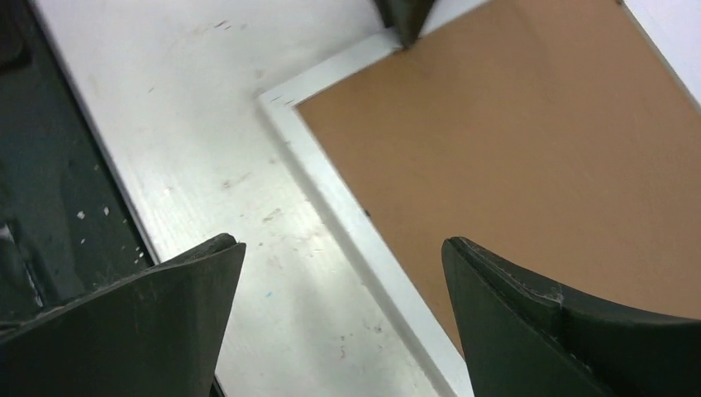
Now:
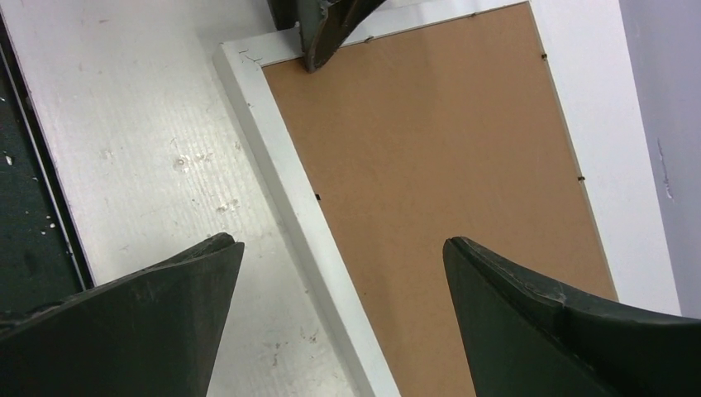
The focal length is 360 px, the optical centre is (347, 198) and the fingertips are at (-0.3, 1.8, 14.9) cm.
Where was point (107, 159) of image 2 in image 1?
[170, 194]
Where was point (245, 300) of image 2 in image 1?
[304, 297]
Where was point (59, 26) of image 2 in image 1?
[123, 104]
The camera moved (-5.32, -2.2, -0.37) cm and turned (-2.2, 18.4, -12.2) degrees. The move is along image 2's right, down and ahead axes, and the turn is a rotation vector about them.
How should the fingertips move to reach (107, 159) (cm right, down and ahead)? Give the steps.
Same point in image 1: (170, 194)
Lens distortion: small
With the camera's turn undone = (170, 194) rotated by (2.2, -18.4, 12.2) degrees = (1, 116)
Shift in x = 1 - 107 = -106 px
Pixels from centre = 1 - 347 = -346 px
Depth = (focal length * move right - pixels from centre * move ahead) / shift = (360 * (-5.32) - (-346) * (-0.37)) / (-106) = (-1915.2 - 128.02) / (-106) = -2043.22 / (-106) = 19.3 cm
Right of the camera: about -13.1 cm
Down from the camera: about -2.1 cm
Offset = (right, down, depth) - fingertips = (-13.1, -2.1, 19.3) - (-0.3, 1.8, 14.9) = (-12.8, -3.9, 4.4) cm
Between the fingers? no
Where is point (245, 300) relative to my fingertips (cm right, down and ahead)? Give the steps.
Same point in image 1: (304, 297)
Lens distortion: small
With the camera's turn undone = (304, 297) rotated by (2.2, -18.4, 12.2) degrees = (158, 266)
Shift in x = 158 - 245 = -87 px
Pixels from centre = 158 - 347 = -189 px
Depth = (focal length * move right - pixels from centre * move ahead) / shift = (360 * (-5.32) - (-189) * (-0.37)) / (-87) = (-1915.2 - 69.93) / (-87) = -1985.13 / (-87) = 22.8 cm
Right of the camera = (x - centre x) * depth / focal length = (245 - 347) * 22.8 / 360 = -6.5 cm
Down from the camera = (y - centre y) * depth / focal length = (300 - 198) * 22.8 / 360 = 6.5 cm
Offset = (right, down, depth) - fingertips = (-6.5, 6.5, 22.8) - (-0.3, 1.8, 14.9) = (-6.2, 4.7, 7.9) cm
Between the fingers? no
